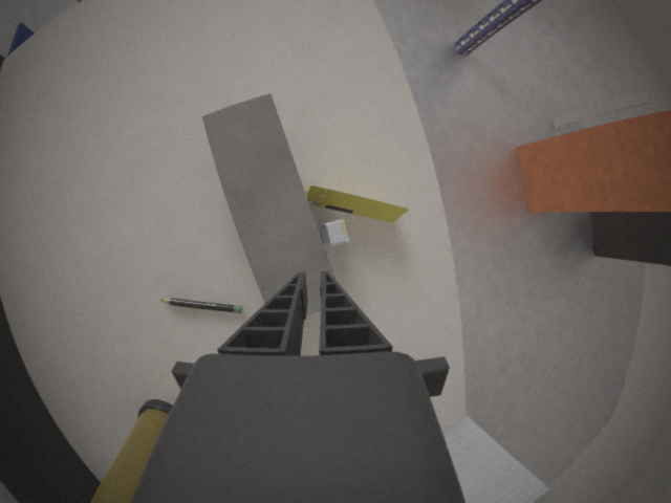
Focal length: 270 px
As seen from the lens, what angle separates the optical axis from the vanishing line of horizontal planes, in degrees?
77
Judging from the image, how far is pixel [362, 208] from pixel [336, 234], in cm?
6
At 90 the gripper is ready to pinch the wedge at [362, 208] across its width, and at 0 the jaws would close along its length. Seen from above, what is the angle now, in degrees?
14
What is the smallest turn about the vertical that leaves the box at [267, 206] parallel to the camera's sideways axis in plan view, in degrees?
70
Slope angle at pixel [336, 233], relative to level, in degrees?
0
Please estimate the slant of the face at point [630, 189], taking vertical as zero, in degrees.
0
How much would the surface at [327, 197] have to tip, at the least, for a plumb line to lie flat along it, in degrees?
20
